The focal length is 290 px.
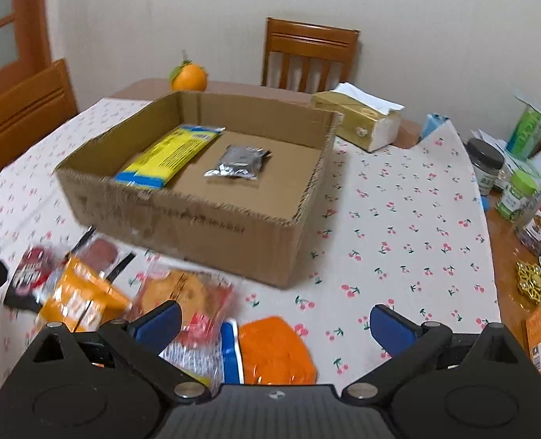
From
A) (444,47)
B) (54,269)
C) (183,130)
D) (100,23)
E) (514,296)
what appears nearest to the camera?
(54,269)

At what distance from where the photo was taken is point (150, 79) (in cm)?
68.7

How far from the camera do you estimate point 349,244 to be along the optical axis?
29.3 cm

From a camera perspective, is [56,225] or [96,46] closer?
[56,225]

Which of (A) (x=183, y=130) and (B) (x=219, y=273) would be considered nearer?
(B) (x=219, y=273)

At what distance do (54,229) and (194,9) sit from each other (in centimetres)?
129.0

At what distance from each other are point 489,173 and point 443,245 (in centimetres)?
16.9

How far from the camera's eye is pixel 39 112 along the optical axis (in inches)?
18.60

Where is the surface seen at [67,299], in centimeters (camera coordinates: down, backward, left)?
(5.8, -17.7, 15.4)

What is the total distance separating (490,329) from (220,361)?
0.570 ft

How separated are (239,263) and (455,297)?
218mm

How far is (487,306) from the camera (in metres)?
0.24

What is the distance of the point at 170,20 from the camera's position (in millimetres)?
1141

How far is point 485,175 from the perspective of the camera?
352mm

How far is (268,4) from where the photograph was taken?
39.66 inches

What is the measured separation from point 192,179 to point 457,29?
1223 mm

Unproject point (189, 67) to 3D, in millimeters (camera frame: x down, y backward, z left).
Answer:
(-315, -527, 166)

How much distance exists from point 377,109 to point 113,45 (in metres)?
1.61

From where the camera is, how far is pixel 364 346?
0.21m

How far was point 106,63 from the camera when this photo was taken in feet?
4.53

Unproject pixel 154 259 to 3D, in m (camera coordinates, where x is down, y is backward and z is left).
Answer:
(0.037, -0.262, 0.111)

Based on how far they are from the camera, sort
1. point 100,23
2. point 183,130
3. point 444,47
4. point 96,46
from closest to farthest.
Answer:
point 183,130 < point 444,47 < point 100,23 < point 96,46

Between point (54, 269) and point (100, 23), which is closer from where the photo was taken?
point (54, 269)
